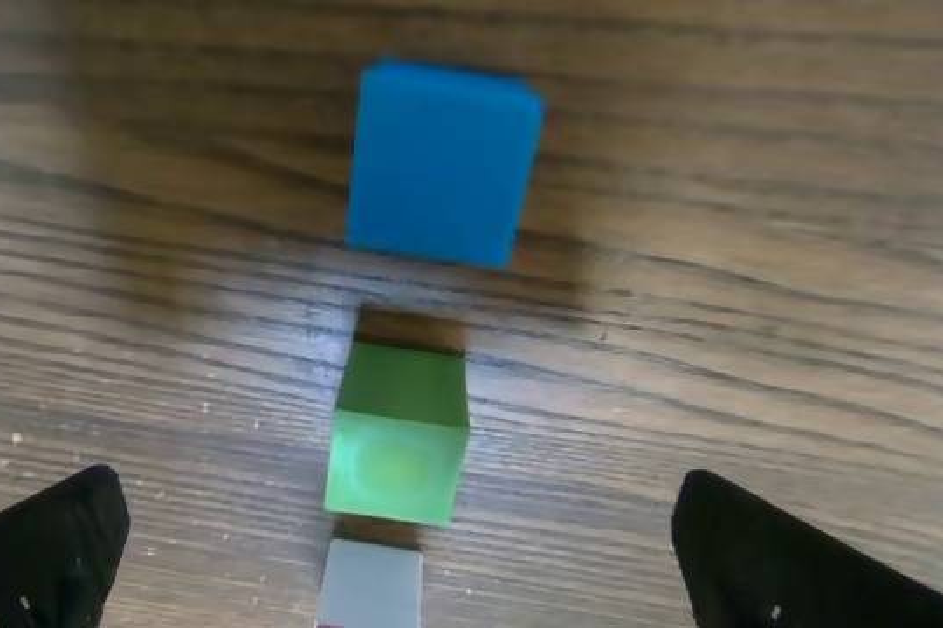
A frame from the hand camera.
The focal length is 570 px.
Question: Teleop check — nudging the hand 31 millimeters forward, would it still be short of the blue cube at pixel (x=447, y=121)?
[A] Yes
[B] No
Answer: [B] No

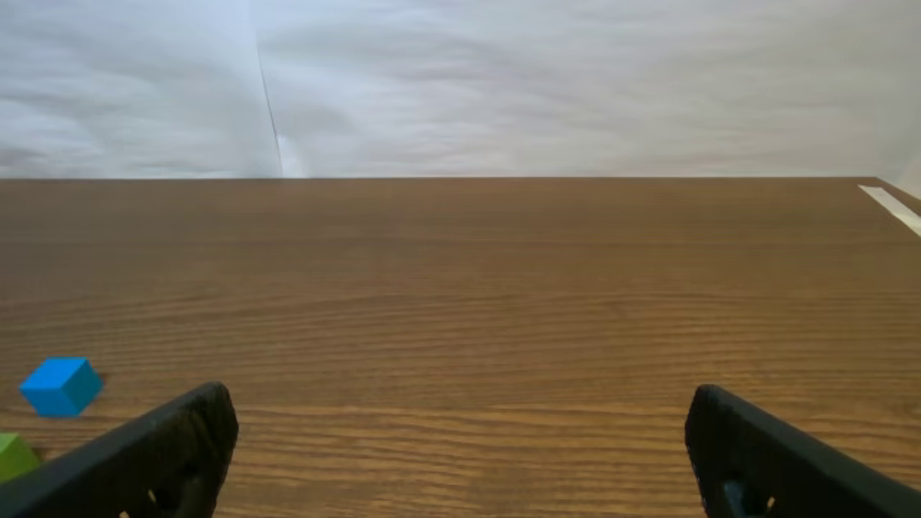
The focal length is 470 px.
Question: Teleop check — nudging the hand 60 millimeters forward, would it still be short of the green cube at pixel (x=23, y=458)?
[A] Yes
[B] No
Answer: [A] Yes

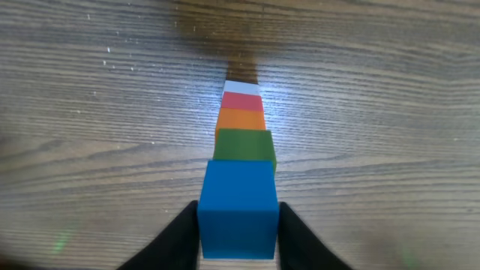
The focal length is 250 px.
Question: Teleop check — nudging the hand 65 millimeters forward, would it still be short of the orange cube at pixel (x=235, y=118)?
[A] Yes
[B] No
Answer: [B] No

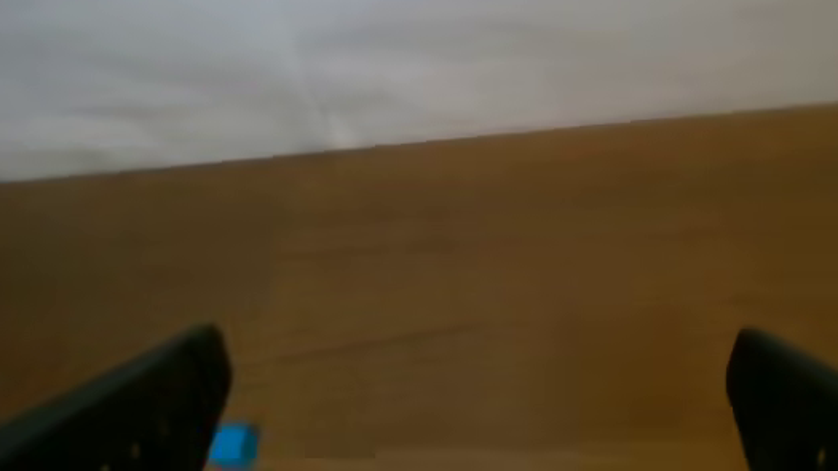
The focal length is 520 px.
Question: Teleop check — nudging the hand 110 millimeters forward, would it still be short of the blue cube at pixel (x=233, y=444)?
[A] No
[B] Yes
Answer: [B] Yes

